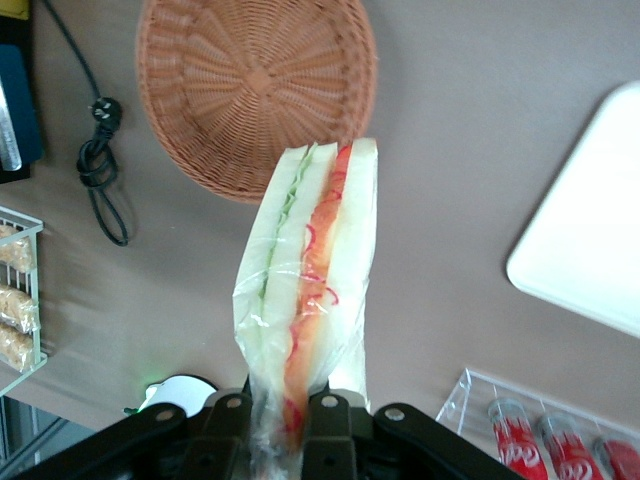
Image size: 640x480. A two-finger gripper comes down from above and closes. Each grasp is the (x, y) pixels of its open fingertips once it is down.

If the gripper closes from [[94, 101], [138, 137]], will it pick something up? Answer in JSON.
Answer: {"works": false, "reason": "off_balance"}

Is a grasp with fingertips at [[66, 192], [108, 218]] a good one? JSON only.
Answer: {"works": false, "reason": "misses"}

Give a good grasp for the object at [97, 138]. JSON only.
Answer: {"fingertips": [[81, 141], [121, 184]]}

